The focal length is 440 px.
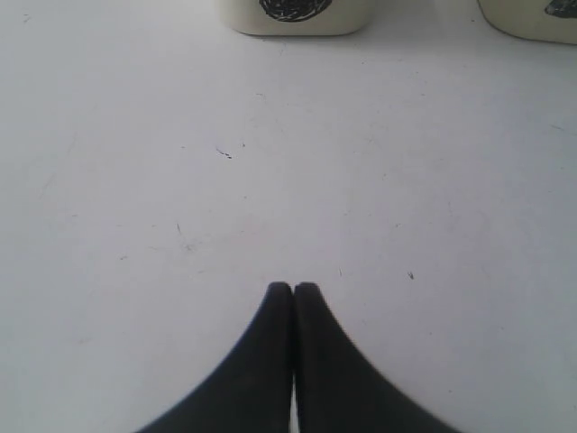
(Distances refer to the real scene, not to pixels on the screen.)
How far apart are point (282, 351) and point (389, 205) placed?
0.720ft

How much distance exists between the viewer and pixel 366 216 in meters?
0.282

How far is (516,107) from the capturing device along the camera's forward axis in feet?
1.243

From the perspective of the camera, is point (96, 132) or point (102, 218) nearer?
point (102, 218)

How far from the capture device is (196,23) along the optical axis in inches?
17.28

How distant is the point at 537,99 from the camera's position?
0.390 m

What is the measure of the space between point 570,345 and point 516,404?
0.166 ft

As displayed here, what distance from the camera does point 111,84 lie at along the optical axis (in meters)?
0.358

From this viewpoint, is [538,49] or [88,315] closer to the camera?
[88,315]

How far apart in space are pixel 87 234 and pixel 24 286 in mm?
41

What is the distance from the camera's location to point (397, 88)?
385 millimetres

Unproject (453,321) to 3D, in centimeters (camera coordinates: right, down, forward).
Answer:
(8.8, 6.6, 23.6)

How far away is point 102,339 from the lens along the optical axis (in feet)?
0.708

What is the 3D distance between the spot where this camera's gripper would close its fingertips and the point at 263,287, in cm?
12.4

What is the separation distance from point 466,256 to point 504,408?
3.37 inches

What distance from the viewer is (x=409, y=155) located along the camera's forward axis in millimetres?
326

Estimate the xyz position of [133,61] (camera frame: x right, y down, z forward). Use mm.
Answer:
(-131, -116, 383)

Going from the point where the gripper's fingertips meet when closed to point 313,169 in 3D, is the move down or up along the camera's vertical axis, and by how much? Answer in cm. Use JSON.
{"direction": "up", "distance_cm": 5.1}

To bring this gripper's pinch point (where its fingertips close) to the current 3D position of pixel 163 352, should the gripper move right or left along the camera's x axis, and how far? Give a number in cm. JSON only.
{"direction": "left", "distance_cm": 6.1}

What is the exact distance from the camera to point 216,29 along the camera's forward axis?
1.419 feet

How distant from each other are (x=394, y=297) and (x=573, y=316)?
9.8 cm

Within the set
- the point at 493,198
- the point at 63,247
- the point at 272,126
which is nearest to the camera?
the point at 63,247

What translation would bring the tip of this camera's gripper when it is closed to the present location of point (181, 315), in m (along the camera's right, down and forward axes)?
(-0.055, 0.029, 0.107)

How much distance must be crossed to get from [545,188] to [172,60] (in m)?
0.312

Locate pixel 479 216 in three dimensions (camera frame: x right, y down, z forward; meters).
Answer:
(0.125, 0.013, 0.290)

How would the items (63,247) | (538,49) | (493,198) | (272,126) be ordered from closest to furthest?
(63,247) → (493,198) → (272,126) → (538,49)

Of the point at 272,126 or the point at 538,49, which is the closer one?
the point at 272,126
